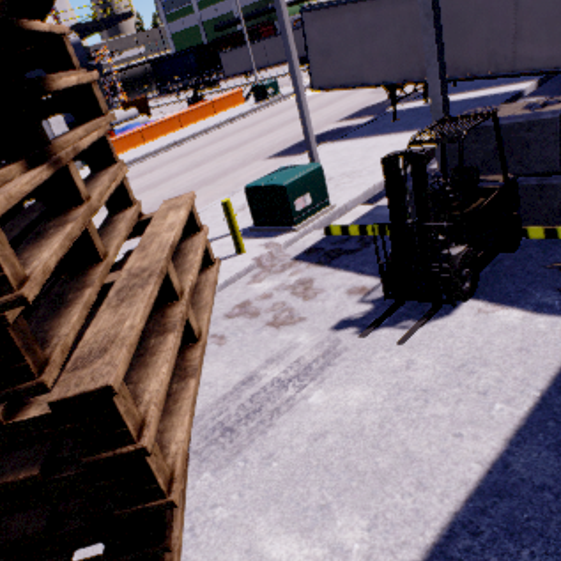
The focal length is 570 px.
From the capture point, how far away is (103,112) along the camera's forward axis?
2.83 metres

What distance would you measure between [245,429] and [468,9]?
53.5 feet

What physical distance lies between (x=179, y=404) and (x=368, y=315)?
7077mm

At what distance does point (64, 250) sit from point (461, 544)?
14.0 feet

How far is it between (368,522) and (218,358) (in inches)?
169

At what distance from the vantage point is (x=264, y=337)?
900 centimetres

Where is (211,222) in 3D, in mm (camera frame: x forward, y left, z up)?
(15861, 1921, 1492)

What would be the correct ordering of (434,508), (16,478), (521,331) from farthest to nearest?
(521,331) → (434,508) → (16,478)

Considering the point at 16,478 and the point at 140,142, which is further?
the point at 140,142

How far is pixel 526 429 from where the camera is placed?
5.64 meters

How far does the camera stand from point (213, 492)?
5863mm

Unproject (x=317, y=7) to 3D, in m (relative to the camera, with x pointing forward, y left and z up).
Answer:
(21.74, -1.23, 9.30)

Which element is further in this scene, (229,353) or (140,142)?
(140,142)

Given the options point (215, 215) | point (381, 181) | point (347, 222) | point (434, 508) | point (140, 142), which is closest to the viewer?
point (434, 508)

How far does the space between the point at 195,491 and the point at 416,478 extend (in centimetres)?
239

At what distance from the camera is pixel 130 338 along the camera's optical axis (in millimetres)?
1523

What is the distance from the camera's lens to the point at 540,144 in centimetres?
951

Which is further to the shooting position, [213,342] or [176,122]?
[176,122]

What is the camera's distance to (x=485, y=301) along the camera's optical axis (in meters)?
8.24

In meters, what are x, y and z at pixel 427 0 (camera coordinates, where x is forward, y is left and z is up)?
(10.83, -2.50, 4.70)

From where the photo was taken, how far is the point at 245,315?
9.94 metres

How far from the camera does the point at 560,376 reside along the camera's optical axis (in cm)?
629

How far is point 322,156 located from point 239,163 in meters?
5.61
